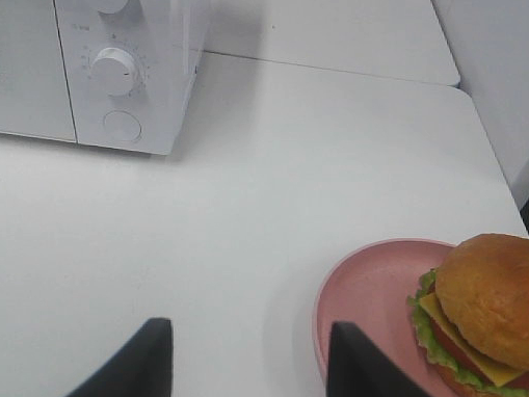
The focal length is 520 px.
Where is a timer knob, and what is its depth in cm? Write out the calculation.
Location: (115, 74)
Opposite edges: (96, 81), (135, 61)
Size in pixels = sqrt((135 - 96)**2 + (81 - 61)**2) = 44 px
Physical size ~ 3.7 cm
Distance = focal length * physical size / size in pixels = 520 * 3.7 / 44 = 43.7 cm
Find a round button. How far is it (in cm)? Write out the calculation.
Location: (123, 126)
Opposite edges: (104, 126), (140, 126)
Size in pixels = 140 - 104 = 36 px
Physical size ~ 3.5 cm
Distance = focal length * physical size / size in pixels = 520 * 3.5 / 36 = 50.6 cm
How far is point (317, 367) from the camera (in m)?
0.387
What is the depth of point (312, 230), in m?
0.480
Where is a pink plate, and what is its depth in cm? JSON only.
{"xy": [365, 291], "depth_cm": 42.8}
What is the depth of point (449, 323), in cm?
36.2
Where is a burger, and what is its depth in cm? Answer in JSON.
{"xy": [501, 310], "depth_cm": 33.2}
